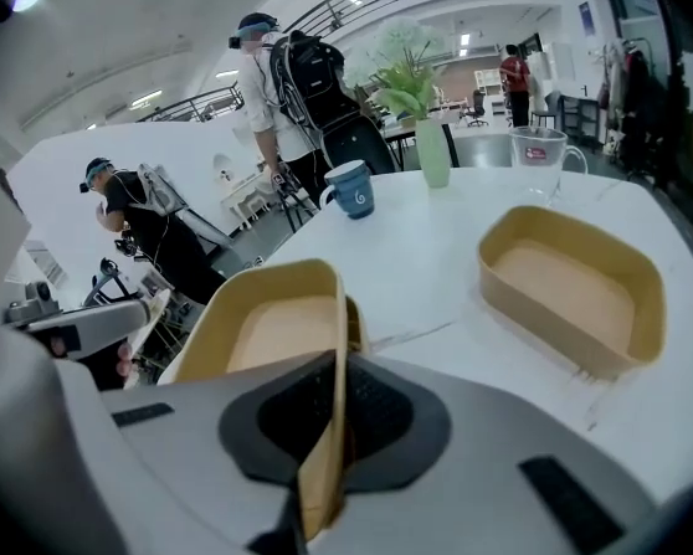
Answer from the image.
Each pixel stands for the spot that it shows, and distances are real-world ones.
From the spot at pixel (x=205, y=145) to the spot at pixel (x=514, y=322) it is 431.8 cm.
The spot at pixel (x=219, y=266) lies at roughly 262.9 cm from the camera.
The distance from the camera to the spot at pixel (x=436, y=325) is 15.5 cm.
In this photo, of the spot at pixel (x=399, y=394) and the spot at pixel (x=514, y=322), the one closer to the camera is the spot at pixel (x=399, y=394).
